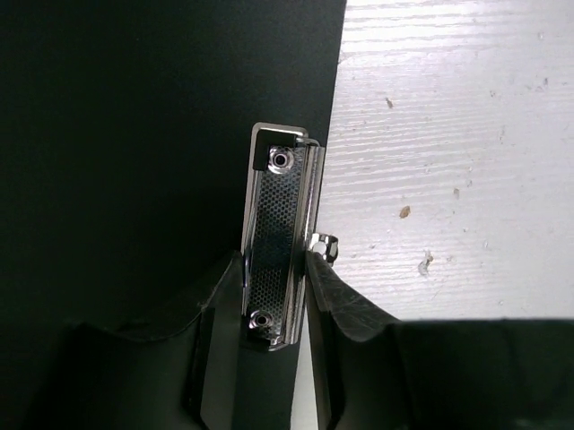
Input: The spot at pixel (490, 93) is how far from the camera in metres?
Output: 0.144 metres
Input: Report the depth value at the spot at pixel (239, 236). I need it in metres.
Output: 0.150 metres
Input: How far is the spot at pixel (229, 245) away from the spot at pixel (175, 300) in metres?
Output: 0.060 metres
Input: Distance of the spot at pixel (229, 245) from the lens in metres?
Output: 0.150 metres
Input: I need the actual distance from the spot at pixel (302, 178) to the spot at pixel (239, 236), not the on-screen one. I need it in metres.
Output: 0.037 metres
